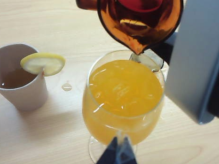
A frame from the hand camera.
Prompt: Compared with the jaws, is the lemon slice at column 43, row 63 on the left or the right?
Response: Left

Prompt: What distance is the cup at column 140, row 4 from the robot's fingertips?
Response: 3.8 in

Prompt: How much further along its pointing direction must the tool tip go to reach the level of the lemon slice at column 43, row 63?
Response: 7.0 in

